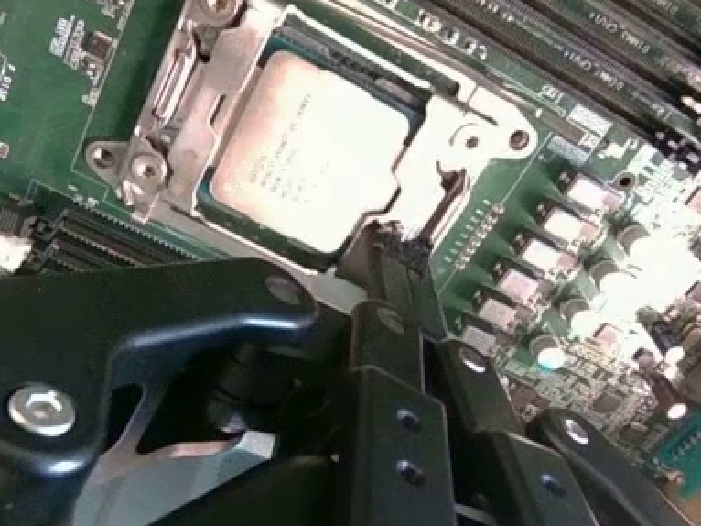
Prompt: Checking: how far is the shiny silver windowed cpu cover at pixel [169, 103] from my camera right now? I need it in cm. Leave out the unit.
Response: 18.0

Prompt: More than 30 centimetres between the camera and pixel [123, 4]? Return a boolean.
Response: False

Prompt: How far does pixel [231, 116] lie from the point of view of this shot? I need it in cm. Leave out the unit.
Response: 18.2

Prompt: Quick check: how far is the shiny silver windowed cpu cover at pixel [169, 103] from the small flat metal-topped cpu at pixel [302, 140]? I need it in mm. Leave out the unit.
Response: 34

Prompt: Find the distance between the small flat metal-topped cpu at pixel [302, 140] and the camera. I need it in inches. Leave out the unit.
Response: 7.2

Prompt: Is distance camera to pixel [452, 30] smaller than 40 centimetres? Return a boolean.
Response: True

